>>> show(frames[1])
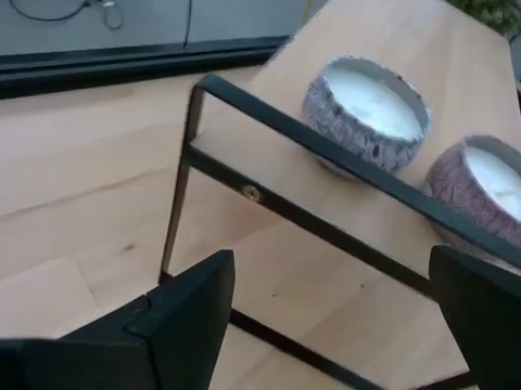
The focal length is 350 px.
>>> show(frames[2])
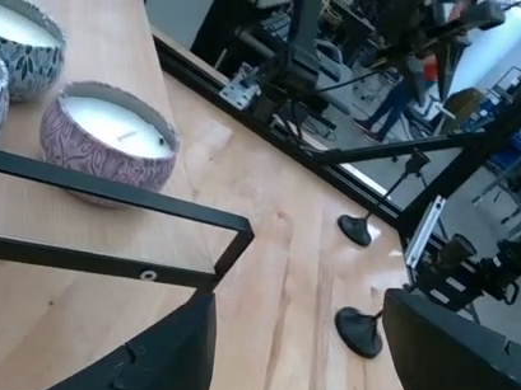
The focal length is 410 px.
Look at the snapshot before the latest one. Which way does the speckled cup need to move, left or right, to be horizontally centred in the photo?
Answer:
left
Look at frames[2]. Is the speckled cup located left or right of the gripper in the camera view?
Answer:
left
